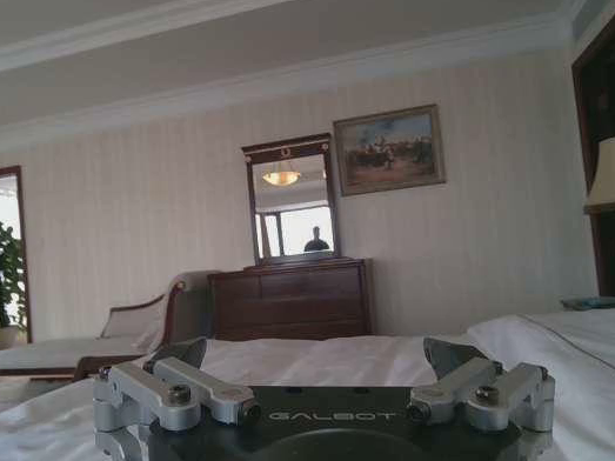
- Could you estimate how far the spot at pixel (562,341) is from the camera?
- 3.2 feet
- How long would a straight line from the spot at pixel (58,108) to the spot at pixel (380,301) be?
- 10.5 feet
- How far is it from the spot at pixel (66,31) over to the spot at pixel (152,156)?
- 4.0 feet
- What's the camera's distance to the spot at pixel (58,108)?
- 13.0 feet
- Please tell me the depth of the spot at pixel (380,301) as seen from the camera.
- 11.5 feet
